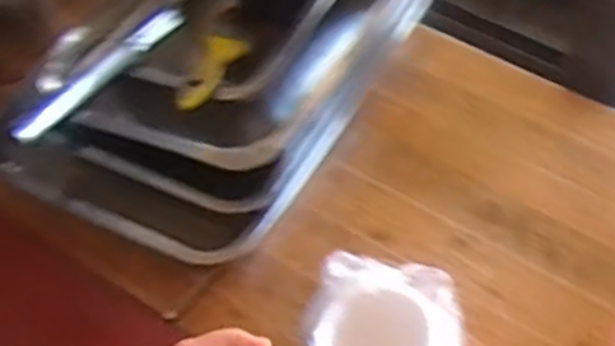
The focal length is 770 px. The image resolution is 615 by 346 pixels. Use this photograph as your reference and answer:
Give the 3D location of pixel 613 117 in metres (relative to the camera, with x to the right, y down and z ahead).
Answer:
(0.303, -0.054, 0.730)

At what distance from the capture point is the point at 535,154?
720 mm

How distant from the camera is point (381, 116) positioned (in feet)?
2.44

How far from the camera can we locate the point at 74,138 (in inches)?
28.00

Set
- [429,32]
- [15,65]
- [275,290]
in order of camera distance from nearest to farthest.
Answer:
[275,290]
[429,32]
[15,65]

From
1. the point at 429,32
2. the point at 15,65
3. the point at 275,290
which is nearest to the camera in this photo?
the point at 275,290

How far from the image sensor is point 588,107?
2.425ft

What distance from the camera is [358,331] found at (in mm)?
535

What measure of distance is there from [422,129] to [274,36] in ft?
0.54

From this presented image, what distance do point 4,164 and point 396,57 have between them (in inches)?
14.80

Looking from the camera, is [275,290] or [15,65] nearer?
[275,290]

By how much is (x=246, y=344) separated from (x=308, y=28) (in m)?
0.35

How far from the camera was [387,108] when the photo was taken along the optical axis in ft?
2.46

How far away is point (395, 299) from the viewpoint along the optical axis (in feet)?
1.78

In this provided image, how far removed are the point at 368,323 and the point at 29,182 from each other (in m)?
0.40

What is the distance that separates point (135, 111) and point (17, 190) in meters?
0.16

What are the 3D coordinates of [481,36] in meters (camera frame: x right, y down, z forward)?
(0.189, -0.149, 0.818)

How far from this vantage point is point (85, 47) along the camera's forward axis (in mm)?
751

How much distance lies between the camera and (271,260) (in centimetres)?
70.2

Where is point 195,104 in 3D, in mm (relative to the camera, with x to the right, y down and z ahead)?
(-91, -58, 681)

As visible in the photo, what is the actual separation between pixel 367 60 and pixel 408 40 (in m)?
0.11
